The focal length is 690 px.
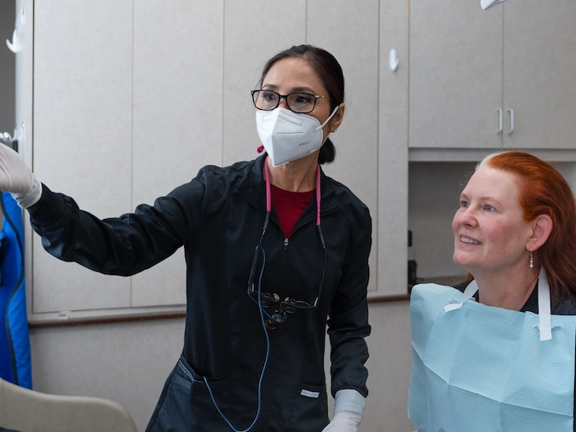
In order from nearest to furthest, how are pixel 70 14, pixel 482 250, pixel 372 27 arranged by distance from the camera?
pixel 482 250
pixel 70 14
pixel 372 27

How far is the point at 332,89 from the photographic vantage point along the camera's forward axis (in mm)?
1707

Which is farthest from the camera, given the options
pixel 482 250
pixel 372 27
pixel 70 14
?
pixel 372 27

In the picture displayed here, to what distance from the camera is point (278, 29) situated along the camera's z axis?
283 cm

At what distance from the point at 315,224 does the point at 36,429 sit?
1311 millimetres

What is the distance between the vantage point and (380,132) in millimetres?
3023

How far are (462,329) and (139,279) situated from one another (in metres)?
1.48

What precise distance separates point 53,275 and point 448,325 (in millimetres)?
1574

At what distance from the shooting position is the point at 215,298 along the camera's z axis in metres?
1.62

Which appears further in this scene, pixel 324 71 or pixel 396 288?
pixel 396 288

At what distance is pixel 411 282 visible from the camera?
333 centimetres

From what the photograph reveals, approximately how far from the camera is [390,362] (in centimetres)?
310

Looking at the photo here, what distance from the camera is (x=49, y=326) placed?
2557 mm

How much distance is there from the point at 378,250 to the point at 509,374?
162 cm

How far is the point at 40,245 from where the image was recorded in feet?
8.27

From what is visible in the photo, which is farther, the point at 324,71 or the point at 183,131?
the point at 183,131

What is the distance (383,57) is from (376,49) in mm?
47

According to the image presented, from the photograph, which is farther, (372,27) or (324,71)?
(372,27)

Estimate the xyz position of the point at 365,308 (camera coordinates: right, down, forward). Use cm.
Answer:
(20, 24, 180)

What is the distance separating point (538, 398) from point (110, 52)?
76.7 inches

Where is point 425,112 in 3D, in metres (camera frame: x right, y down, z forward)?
(0.63, -0.48, 3.13)

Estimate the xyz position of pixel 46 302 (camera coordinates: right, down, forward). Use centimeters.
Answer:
(-88, 31, 256)

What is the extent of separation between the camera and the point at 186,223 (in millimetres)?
1598
